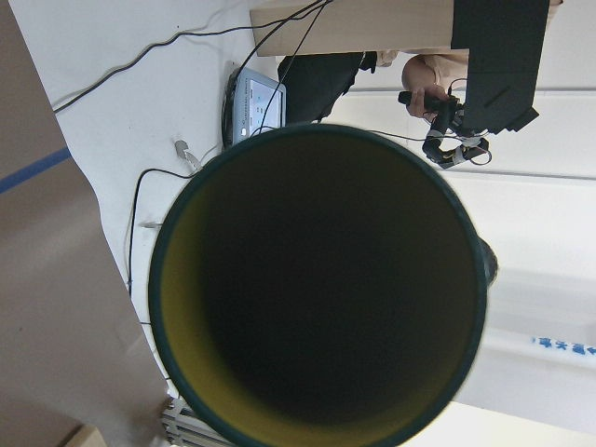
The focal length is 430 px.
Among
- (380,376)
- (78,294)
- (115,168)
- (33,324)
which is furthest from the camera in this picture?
(115,168)

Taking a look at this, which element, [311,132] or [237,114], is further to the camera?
[237,114]

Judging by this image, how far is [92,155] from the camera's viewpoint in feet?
1.825

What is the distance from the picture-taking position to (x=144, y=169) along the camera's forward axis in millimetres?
651

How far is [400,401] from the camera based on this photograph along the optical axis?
11.2 centimetres

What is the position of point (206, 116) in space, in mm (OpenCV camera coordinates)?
(-167, -198, 784)

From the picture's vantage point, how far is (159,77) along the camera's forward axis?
0.662m

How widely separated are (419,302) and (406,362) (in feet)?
0.060

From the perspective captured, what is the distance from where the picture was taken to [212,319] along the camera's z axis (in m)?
0.135

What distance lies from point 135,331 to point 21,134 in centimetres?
25.8

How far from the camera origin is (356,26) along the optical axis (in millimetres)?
832

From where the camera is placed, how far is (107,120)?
574 mm

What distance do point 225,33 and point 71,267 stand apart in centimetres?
57.2

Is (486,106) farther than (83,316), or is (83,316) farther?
(486,106)

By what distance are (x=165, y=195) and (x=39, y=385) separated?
360 mm

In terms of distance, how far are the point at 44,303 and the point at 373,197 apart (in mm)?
381

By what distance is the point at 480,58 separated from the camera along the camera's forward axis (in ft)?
2.554

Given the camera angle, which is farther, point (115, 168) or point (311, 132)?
point (115, 168)

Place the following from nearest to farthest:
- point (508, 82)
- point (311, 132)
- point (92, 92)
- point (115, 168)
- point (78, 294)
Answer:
point (311, 132) → point (78, 294) → point (92, 92) → point (115, 168) → point (508, 82)

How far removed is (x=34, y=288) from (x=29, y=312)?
2.2cm

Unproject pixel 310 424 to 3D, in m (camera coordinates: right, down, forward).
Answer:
(0.003, 0.053, 0.116)

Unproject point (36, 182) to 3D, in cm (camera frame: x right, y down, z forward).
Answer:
(-22.9, -3.8, 37.8)

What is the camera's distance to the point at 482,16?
2.429ft
